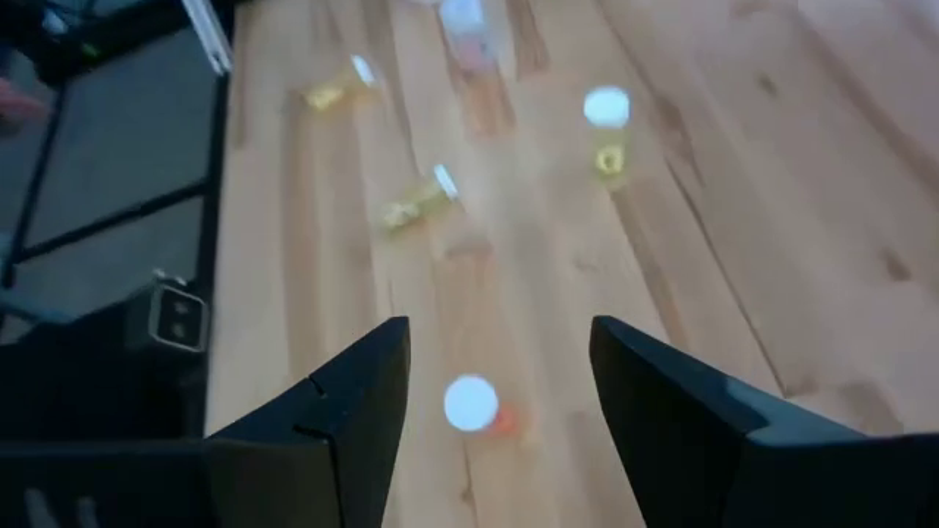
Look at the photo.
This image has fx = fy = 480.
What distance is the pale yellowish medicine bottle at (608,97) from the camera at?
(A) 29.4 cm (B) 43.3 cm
(A)
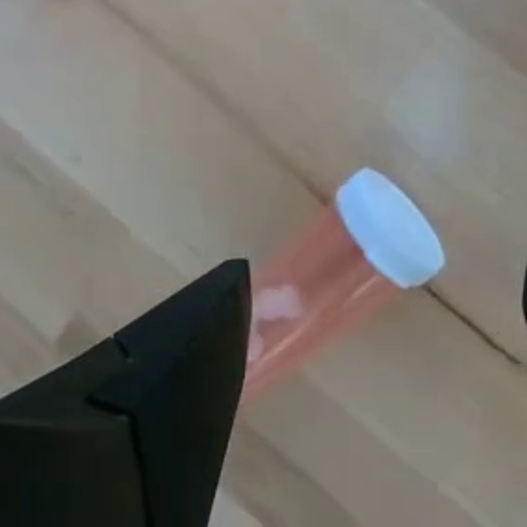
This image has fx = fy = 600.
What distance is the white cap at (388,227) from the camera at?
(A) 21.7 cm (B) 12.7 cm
(B)
